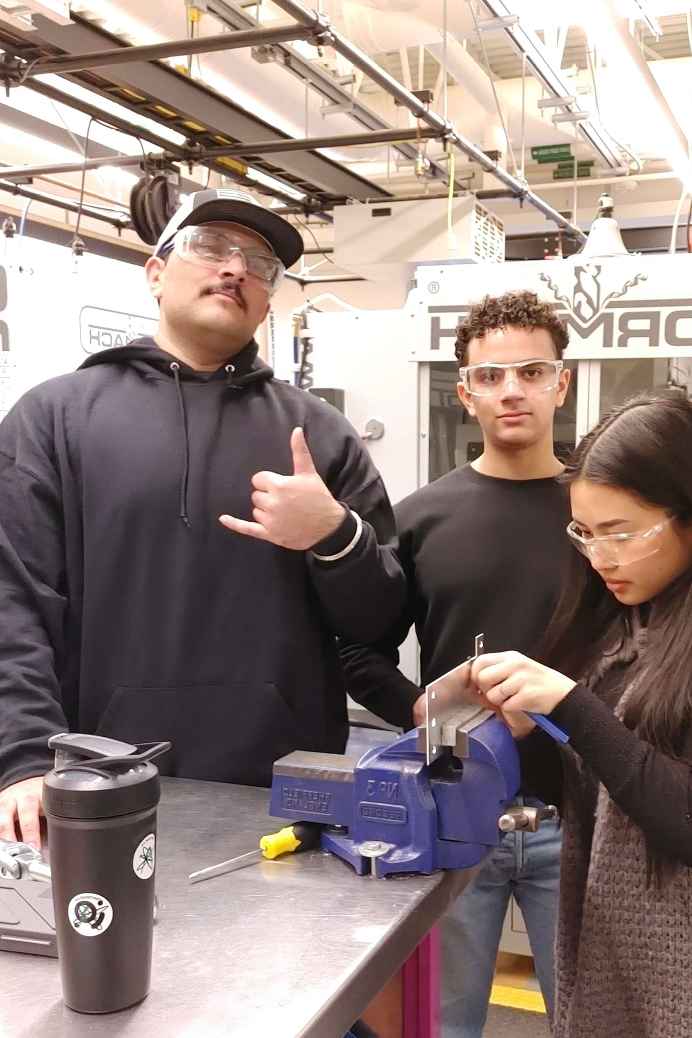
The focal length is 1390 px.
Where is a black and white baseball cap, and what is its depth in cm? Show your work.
Location: (235, 214)
Edges: (179, 207), (302, 239)
Size in pixels = √((302 − 179)² + (239 − 207)²) = 127 px
Physical size ≈ 17.1 cm
Distance = focal length × physical size / size in pixels = 1390 × 17.1 / 127 = 187.2 cm
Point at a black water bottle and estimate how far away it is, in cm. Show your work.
Location: (102, 867)
Edges: (99, 736), (105, 1012)
Size in pixels = √((105 − 99)² + (1012 − 736)²) = 276 px
Physical size ≈ 25.0 cm
Distance = focal length × physical size / size in pixels = 1390 × 25.0 / 276 = 125.9 cm
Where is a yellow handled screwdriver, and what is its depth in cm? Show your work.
Location: (267, 849)
Edges: (190, 880), (320, 827)
Size in pixels = √((320 − 190)² + (880 − 827)²) = 140 px
Physical size ≈ 15.9 cm
Distance = focal length × physical size / size in pixels = 1390 × 15.9 / 140 = 157.9 cm
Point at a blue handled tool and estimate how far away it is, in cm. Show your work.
Location: (530, 714)
Edges: (476, 634), (563, 743)
Size in pixels = √((563 − 476)² + (743 − 634)²) = 139 px
Physical size ≈ 15.6 cm
Distance = focal length × physical size / size in pixels = 1390 × 15.6 / 139 = 156.0 cm
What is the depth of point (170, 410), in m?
1.863
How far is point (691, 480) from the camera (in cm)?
163.6
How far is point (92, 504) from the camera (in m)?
1.786
